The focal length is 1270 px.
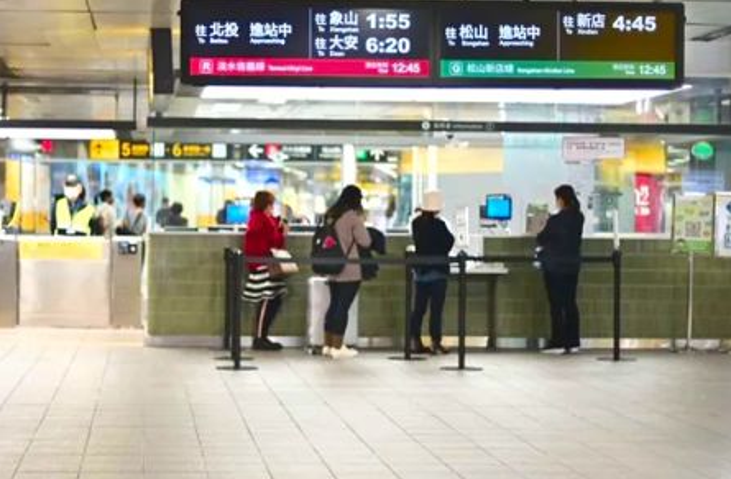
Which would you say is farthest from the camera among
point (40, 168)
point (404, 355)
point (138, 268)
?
point (40, 168)

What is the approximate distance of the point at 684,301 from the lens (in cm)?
1356

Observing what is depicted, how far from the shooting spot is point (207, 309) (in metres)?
12.7

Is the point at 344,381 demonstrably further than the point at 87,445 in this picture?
Yes

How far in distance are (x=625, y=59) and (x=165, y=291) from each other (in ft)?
17.1

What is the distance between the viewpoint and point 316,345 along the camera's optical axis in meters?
12.5

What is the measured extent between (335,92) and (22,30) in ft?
14.5

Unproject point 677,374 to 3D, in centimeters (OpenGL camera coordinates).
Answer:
(270, -117, -1123)

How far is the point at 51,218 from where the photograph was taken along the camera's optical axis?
749 inches

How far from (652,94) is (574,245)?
7.72ft

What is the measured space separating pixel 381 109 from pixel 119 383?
5.30m

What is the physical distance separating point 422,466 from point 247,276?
5.70 m

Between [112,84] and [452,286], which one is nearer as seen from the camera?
[452,286]

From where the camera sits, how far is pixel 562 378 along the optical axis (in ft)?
35.6

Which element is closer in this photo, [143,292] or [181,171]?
[143,292]

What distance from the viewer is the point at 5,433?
754 cm

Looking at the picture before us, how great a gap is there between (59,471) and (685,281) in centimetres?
868

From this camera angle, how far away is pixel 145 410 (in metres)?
8.55

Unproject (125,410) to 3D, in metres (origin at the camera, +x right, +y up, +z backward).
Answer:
(-1.62, -1.16, -8.54)

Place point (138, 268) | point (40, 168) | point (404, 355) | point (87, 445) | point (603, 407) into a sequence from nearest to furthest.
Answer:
point (87, 445) < point (603, 407) < point (404, 355) < point (138, 268) < point (40, 168)

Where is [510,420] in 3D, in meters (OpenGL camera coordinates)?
(0.95, -1.20, -8.50)

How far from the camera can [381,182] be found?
15856 millimetres

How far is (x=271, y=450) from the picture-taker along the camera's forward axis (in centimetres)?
724
